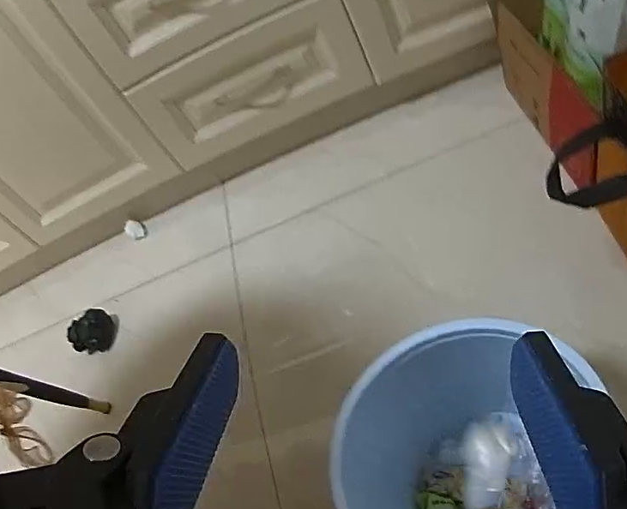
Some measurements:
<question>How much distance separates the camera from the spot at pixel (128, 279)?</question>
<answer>About 1058 mm.</answer>
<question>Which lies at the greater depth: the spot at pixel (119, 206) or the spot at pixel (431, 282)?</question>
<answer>The spot at pixel (119, 206).</answer>
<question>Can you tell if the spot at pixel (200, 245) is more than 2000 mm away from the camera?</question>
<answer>No.</answer>
